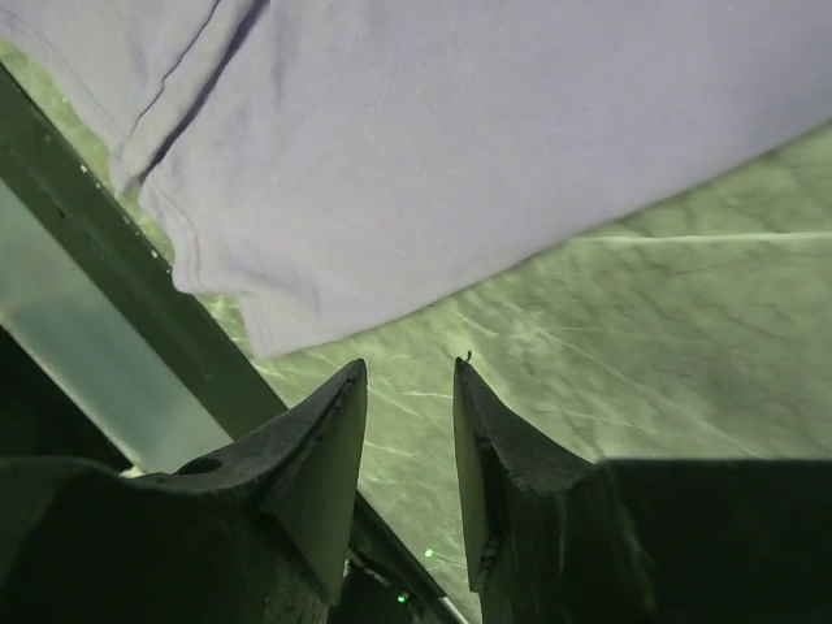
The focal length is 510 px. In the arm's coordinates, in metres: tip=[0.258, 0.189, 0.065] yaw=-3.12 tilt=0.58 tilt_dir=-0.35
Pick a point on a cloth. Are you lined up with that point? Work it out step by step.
Cloth: pixel (380, 152)
Spot straight below the gripper: (489, 281)
Offset right in the picture: about -0.045 m
Offset up in the picture: about 0.039 m
Picture right, in the arm's axes = (cos(yaw), sin(yaw)) = (cos(-3.12), sin(-3.12)) = (-1.000, -0.022)
Picture up, in the arm's axes = (-sin(yaw), cos(yaw)) = (0.022, -1.000)
Move = offset right * picture right + offset up * picture up = -0.045 * (-1.000, -0.022) + 0.039 * (0.022, -1.000) = (0.046, -0.038) m
Target = tip + move = (0.258, 0.189) + (0.046, -0.038) = (0.304, 0.151) m
Length of the move = sqrt(0.046^2 + (-0.038)^2) = 0.060 m
Lined up (within 0.02 m)? 0.060 >= 0.02, so no
